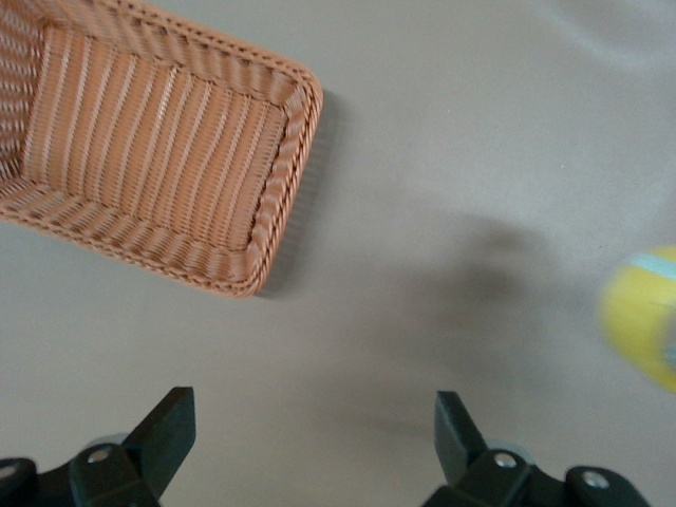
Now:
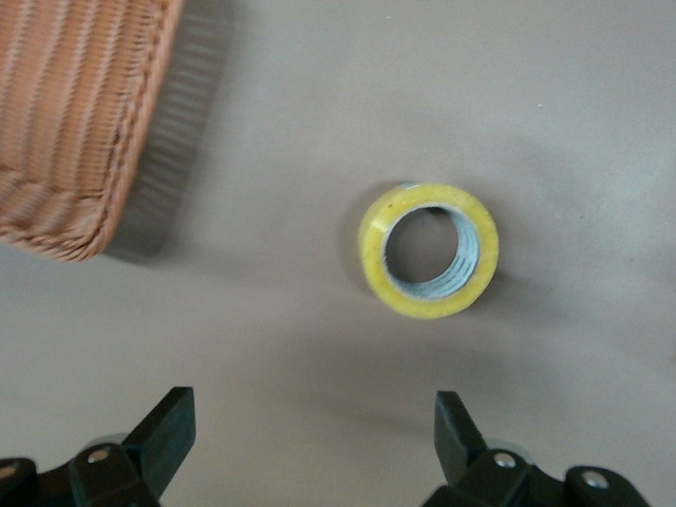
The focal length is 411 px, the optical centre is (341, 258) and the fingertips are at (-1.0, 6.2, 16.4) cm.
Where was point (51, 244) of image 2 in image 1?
[223, 287]
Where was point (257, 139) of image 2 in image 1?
[353, 201]
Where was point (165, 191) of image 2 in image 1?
[287, 242]
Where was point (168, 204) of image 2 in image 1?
[289, 252]
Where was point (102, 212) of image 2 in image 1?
[262, 263]
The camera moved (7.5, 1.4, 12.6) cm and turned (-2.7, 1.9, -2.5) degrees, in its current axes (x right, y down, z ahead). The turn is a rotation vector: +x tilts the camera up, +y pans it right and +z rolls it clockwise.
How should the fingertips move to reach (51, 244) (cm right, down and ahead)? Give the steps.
Same point in image 1: (223, 287)
Lens distortion: small
Without the rotation = (223, 287) rotated by (2.7, -1.9, 2.5) degrees = (208, 262)
Shift in x = 208 - 51 = 157 px
Pixels from centre = 208 - 341 = -133 px
Depth = (focal length * move right - pixels from centre * move ahead) / shift = (411 * 7.5 - (-133) * 12.6) / 157 = (3082.5 - (-1675.8)) / 157 = 4758.3 / 157 = 30.3 cm
Right of the camera ~ -21.7 cm
Down from the camera ~ -1.0 cm
Offset = (right, down, depth) - fingertips = (-21.7, -1.0, 30.3) - (-1.0, 6.2, 16.4) = (-20.7, -7.2, 13.9) cm
Would closing now pinch that exact spot? no
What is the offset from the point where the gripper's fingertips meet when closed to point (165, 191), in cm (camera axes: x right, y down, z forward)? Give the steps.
Same point in image 1: (287, 242)
Lens distortion: small
Without the rotation = (287, 242) rotated by (2.7, -1.9, 2.5) degrees = (274, 220)
Shift in x = 274 - 165 = 109 px
Pixels from centre = 274 - 341 = -67 px
Depth = (focal length * move right - pixels from centre * move ahead) / shift = (411 * 7.5 - (-67) * 12.6) / 109 = (3082.5 - (-844.2)) / 109 = 3926.7 / 109 = 36.0 cm
Right of the camera = (x - centre x) * depth / focal length = (165 - 341) * 36.0 / 411 = -15.4 cm
Down from the camera = (y - centre y) * depth / focal length = (191 - 258) * 36.0 / 411 = -5.9 cm
Offset = (right, down, depth) - fingertips = (-15.4, -5.9, 36.0) - (-1.0, 6.2, 16.4) = (-14.4, -12.1, 19.6) cm
Would closing now pinch that exact spot? no
